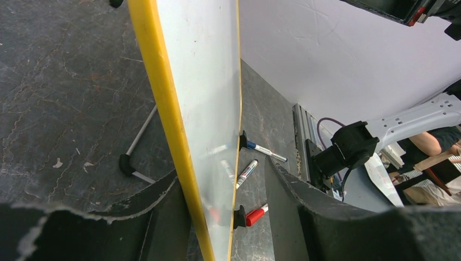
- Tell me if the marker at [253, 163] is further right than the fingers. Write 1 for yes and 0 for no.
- 1
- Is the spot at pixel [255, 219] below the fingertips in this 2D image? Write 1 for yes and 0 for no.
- 1.
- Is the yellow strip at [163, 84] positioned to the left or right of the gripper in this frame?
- Left.
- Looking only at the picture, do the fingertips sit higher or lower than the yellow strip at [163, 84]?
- Lower.
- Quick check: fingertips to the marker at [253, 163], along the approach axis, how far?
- 142 millimetres.
